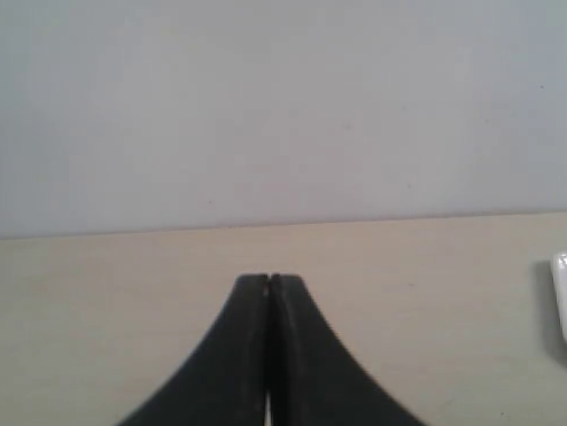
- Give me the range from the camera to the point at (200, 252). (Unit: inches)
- Somewhere near 25.3 inches.
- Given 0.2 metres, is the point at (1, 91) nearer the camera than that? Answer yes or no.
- no
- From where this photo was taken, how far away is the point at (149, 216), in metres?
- Its depth is about 0.683 metres.
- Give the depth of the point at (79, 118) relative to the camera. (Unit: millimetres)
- Maybe 614 millimetres.
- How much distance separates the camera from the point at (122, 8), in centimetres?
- The point at (122, 8) sits about 55.8 centimetres away.
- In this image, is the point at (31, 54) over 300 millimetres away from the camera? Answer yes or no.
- yes
